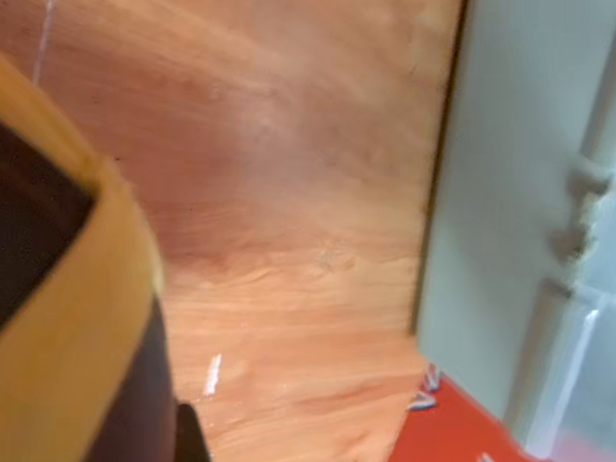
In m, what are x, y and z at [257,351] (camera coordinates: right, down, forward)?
(-0.036, 0.071, 0.369)

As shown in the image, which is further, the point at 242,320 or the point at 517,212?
the point at 517,212

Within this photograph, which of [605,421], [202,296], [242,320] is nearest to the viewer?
[202,296]

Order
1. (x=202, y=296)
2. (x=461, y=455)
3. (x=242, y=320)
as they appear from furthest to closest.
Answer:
(x=461, y=455), (x=242, y=320), (x=202, y=296)

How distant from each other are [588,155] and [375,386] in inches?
10.88

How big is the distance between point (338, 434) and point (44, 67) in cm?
44.6

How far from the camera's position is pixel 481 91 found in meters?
0.40

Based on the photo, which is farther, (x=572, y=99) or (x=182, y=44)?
(x=572, y=99)

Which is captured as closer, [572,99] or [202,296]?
[202,296]

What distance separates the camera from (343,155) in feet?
1.16

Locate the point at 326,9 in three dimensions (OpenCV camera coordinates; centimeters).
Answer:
(1.0, -10.8, 28.1)

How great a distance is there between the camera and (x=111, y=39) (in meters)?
0.18

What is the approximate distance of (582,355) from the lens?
443 millimetres

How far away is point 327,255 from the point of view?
389mm

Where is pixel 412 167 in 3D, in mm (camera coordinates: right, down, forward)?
(71, -47, 435)

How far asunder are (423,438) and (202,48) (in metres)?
0.60

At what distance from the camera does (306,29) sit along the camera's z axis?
0.27 metres

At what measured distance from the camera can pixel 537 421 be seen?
18.93 inches

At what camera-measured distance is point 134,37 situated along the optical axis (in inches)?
7.59

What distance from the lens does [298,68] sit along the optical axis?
282 millimetres

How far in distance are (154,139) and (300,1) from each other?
0.10 metres

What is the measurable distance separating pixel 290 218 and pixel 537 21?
18.5 centimetres

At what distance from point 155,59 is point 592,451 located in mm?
436
